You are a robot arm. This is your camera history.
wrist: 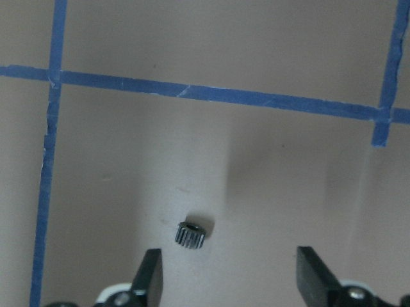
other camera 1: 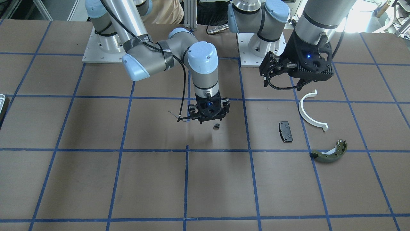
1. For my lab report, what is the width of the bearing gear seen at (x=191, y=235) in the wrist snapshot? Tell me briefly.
Something like 21 millimetres.
